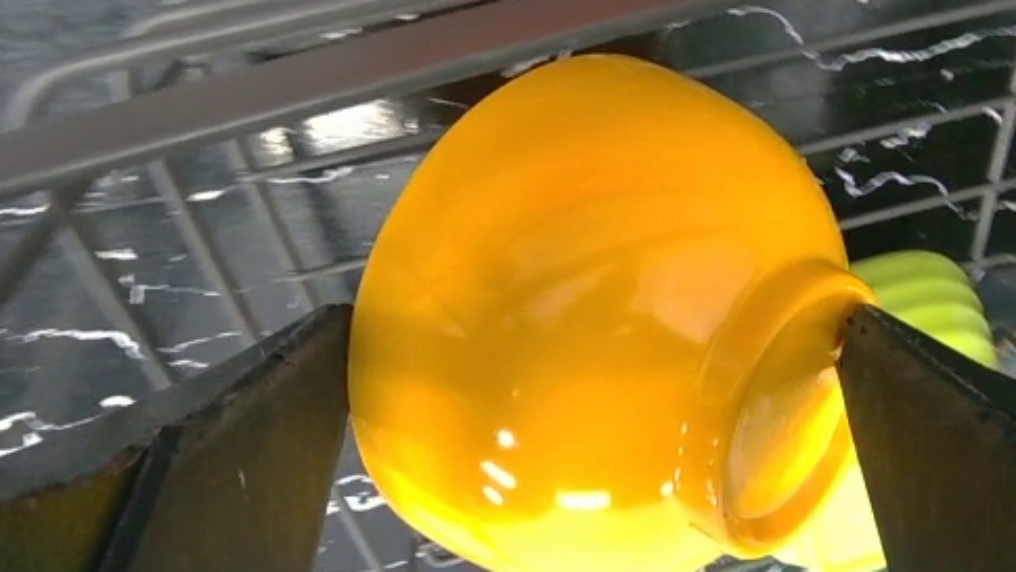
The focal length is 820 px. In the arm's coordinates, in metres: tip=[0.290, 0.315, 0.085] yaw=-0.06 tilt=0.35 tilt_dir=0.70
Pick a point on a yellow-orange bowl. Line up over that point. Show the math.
Yellow-orange bowl: at (579, 332)
Where the gripper would land: (595, 319)
Offset right in the image ≈ -0.008 m
Offset up in the image ≈ 0.019 m
Image right, in the arm's axes = (cos(yaw), sin(yaw)) = (cos(-0.06), sin(-0.06)) = (0.998, -0.060)
Image up, in the arm's axes = (-sin(yaw), cos(yaw)) = (0.060, 0.998)
Move = offset right × image right + offset up × image up = -0.008 × (0.998, -0.060) + 0.019 × (0.060, 0.998) = (-0.007, 0.019) m
Target = tip + move = (0.290, 0.315) + (-0.007, 0.019) = (0.283, 0.334) m
Length of the move = √((-0.007)² + 0.019²) = 0.02025 m
Lined up before moving (within 0.02 m)? 0.02025 ≥ 0.02, so no
